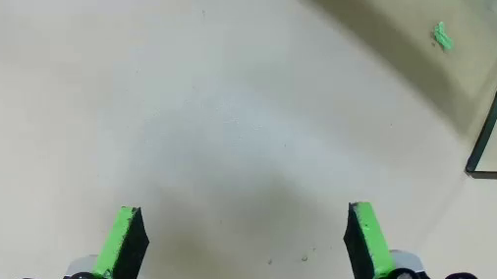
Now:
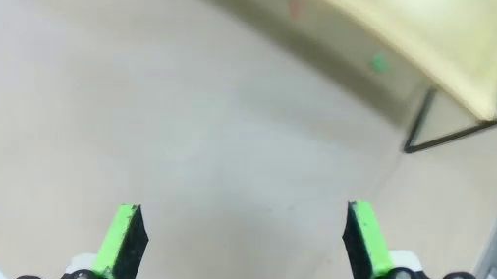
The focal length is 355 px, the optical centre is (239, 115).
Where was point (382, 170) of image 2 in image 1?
[436, 199]
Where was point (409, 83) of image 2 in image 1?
[478, 71]
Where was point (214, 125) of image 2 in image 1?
[186, 120]
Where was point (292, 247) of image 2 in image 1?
out of view
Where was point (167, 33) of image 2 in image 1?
out of view
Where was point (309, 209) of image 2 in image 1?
[330, 259]
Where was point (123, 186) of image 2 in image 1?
[41, 211]
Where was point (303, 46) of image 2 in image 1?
out of view
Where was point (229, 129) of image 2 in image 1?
[211, 128]
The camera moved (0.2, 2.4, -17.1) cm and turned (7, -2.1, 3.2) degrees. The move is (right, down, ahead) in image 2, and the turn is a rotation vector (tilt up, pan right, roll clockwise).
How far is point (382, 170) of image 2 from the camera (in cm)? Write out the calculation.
Match in image 1: (436, 199)
Lens distortion: too large to triangulate
Depth ≈ 42.0 cm
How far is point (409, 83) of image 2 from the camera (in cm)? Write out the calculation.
Match in image 1: (478, 71)
Lens distortion: too large to triangulate
Depth ≈ 44.7 cm
